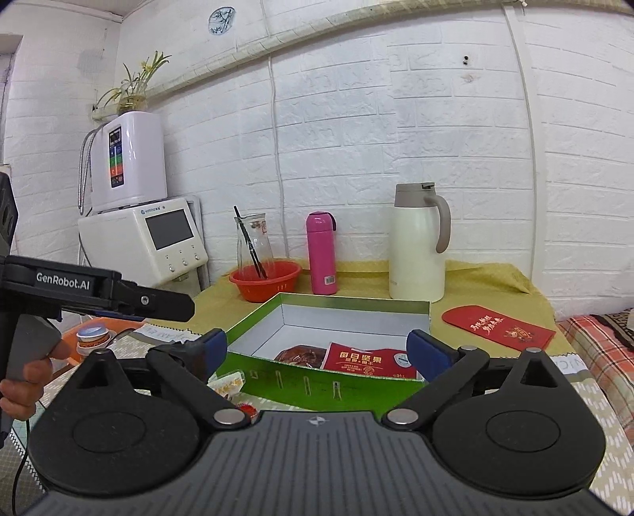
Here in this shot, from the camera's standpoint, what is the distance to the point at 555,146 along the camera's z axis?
0.511 m

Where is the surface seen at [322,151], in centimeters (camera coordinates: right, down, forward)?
(1.1, -27.1, 72.0)

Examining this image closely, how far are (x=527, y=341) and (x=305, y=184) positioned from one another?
62.3cm

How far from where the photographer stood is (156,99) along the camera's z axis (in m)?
0.831

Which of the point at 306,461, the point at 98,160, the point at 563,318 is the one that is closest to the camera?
the point at 306,461

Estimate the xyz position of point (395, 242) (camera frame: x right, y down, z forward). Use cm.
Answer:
(16.7, -3.3, 62.6)

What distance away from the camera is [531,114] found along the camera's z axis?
0.511 meters

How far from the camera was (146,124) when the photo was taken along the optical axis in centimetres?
70.2

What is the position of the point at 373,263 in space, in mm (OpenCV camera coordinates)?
(141, 14, 742)

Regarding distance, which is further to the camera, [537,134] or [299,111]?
[299,111]

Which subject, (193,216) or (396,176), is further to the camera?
(193,216)

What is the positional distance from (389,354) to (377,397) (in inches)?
4.27

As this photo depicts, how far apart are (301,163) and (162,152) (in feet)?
1.459

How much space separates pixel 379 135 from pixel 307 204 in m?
0.258

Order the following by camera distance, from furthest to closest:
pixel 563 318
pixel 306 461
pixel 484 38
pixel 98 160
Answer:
pixel 98 160 → pixel 563 318 → pixel 484 38 → pixel 306 461

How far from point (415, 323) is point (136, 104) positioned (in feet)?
3.173

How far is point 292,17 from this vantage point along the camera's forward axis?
0.637m

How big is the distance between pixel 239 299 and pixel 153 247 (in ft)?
0.911

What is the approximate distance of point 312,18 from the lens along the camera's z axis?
0.621m

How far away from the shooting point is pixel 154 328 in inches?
22.59

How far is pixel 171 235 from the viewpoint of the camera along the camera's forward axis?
0.775 m

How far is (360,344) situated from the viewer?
472 mm

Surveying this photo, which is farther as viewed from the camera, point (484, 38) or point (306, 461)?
point (484, 38)
